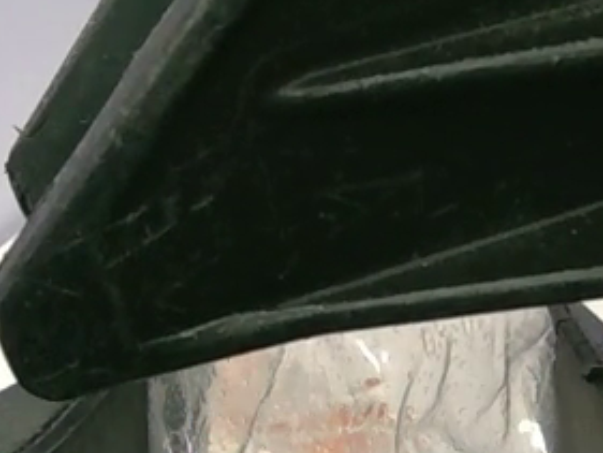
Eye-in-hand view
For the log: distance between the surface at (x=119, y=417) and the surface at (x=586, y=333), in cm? 5.9 cm
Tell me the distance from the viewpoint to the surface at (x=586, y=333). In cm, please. 11.9 cm
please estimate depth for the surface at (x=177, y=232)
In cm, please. 8.5 cm
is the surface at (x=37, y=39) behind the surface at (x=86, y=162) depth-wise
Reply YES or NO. YES
